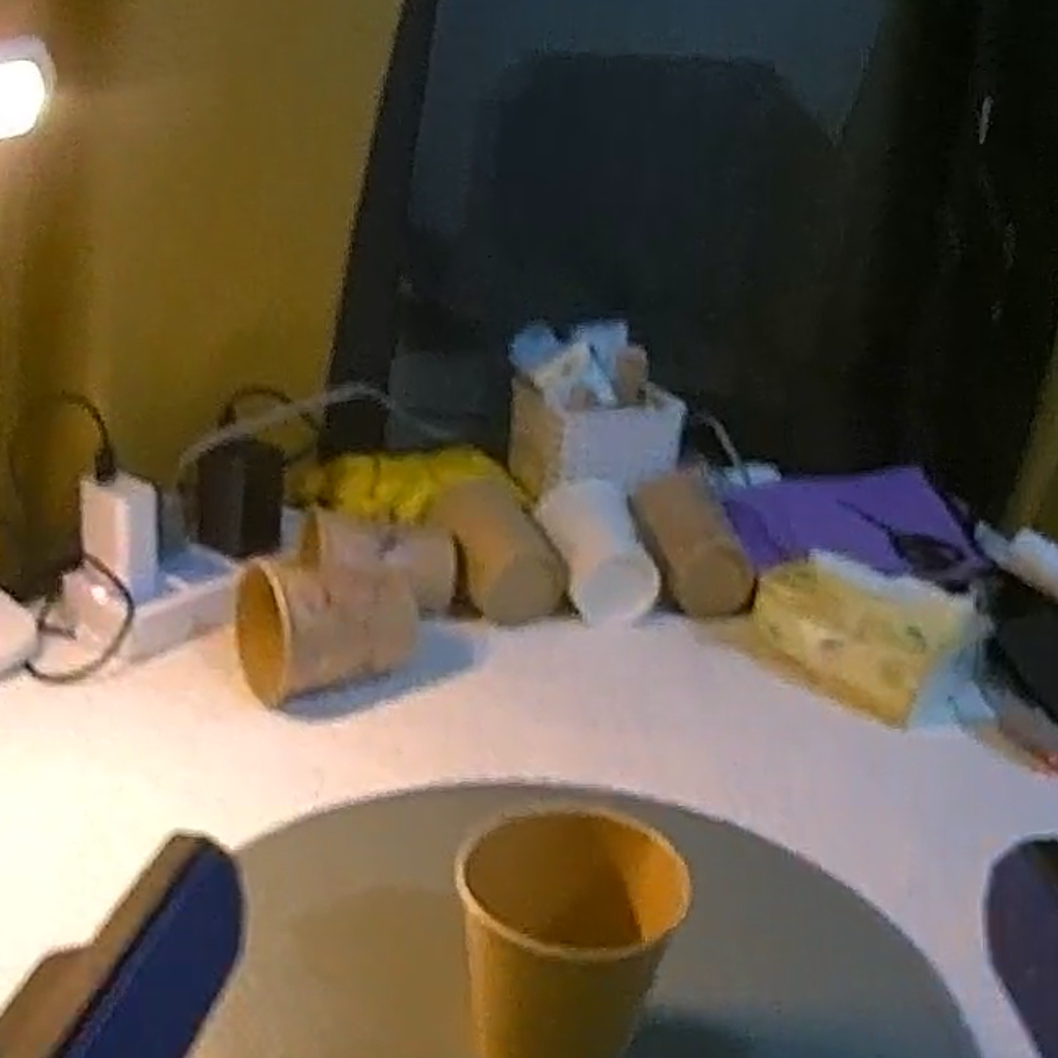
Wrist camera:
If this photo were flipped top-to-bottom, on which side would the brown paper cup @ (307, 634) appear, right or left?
left
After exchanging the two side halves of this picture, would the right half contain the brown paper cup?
yes
